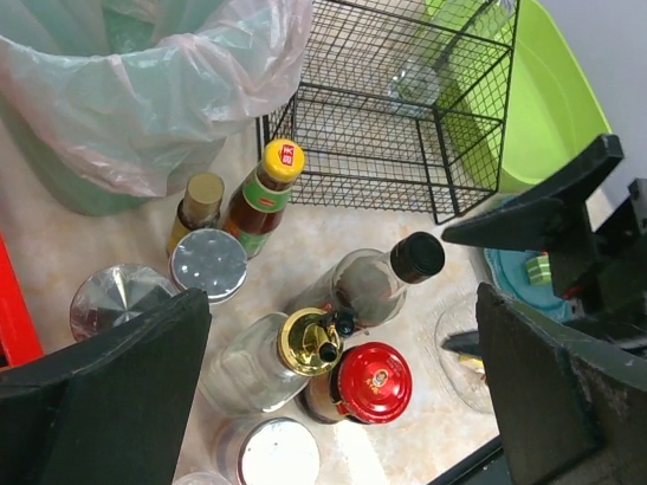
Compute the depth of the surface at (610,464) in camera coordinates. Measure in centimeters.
7.2 cm

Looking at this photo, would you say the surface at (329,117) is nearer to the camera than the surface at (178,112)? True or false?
False

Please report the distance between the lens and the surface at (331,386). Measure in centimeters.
39.0 cm

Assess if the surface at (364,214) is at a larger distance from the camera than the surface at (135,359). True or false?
True

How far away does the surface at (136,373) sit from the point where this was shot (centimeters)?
9.9 cm

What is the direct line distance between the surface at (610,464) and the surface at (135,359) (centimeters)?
9.0 cm

